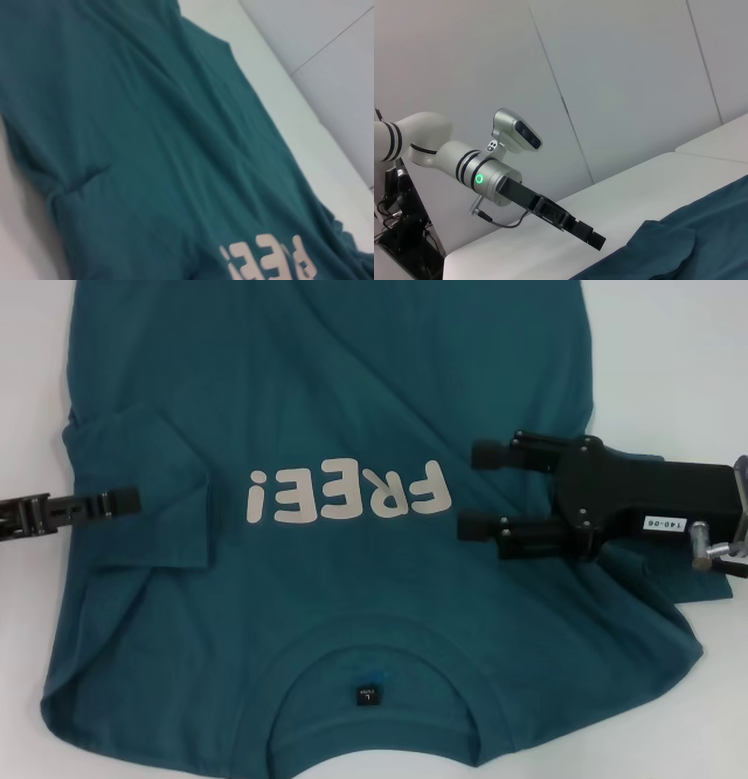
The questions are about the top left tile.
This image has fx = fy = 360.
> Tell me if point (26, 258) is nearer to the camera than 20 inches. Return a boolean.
True
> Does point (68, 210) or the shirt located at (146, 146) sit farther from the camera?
The shirt located at (146, 146).
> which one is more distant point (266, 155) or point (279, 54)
Point (279, 54).
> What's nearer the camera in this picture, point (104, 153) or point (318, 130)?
Point (104, 153).
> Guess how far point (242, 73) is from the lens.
27.3 inches.
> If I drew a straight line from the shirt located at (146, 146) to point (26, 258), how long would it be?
6.0 inches.
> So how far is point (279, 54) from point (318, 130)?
12.9 inches.
